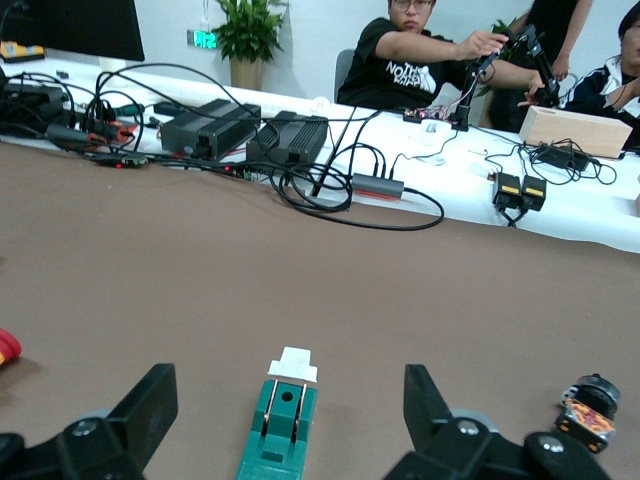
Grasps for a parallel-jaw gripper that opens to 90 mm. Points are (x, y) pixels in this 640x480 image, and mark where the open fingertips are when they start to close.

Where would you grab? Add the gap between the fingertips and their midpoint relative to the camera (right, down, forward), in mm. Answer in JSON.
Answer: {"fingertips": [[546, 393], [619, 439]], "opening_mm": 61, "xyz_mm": [236, 155, 351]}

